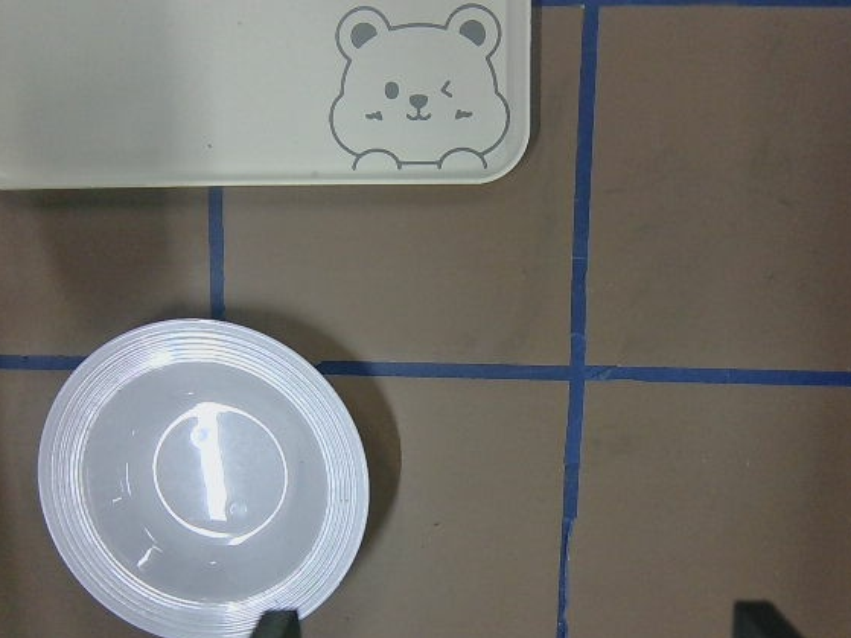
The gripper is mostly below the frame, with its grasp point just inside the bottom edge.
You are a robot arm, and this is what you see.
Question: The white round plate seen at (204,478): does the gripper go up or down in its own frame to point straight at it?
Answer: down

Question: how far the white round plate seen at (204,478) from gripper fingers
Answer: 0.388 metres

